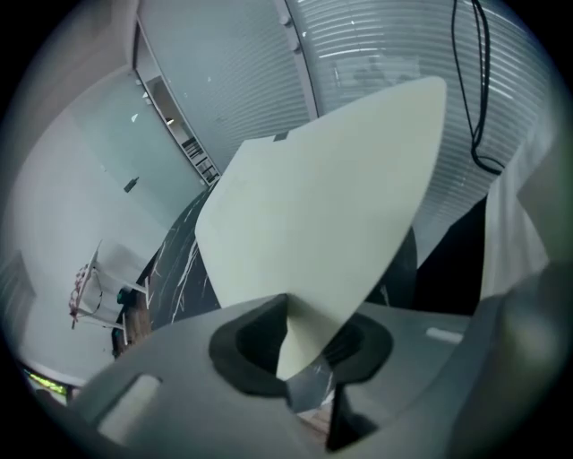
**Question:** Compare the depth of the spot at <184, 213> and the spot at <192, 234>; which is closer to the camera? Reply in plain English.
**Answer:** The spot at <192, 234> is closer.

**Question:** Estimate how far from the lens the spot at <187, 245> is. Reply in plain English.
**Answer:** Around 0.365 m.

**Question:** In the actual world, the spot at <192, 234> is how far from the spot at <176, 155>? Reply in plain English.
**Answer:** I get 1.821 m.

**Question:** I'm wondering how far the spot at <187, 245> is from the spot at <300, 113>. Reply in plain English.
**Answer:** approx 0.606 m

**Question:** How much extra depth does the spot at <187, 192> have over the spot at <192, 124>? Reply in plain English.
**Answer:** Around 0.845 m, I think.

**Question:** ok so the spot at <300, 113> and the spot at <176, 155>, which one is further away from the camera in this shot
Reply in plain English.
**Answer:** The spot at <176, 155> is further.

